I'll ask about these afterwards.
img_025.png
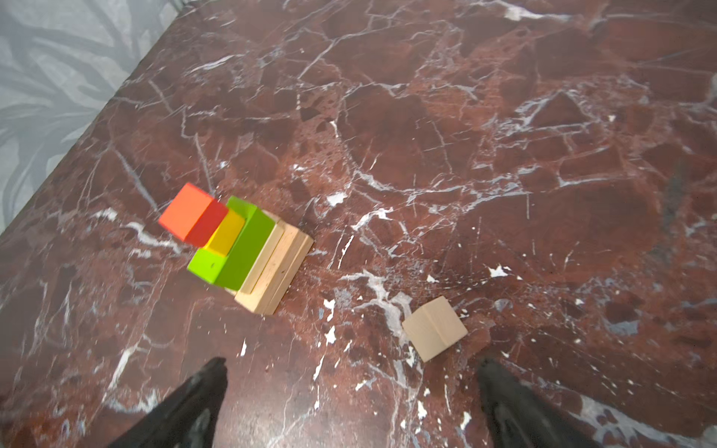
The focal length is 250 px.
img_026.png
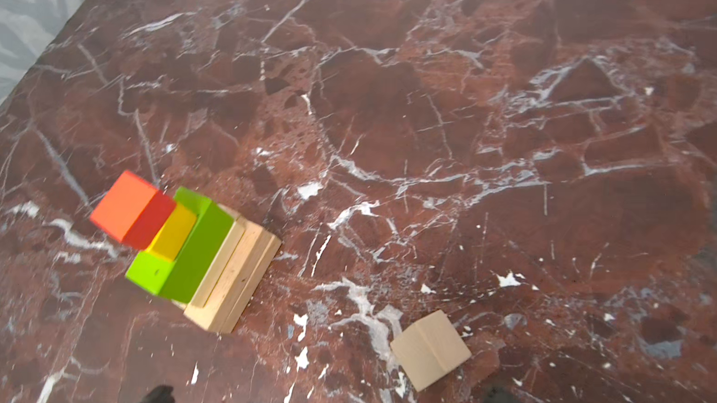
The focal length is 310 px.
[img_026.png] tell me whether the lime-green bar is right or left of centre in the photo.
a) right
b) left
b
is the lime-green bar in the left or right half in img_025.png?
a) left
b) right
a
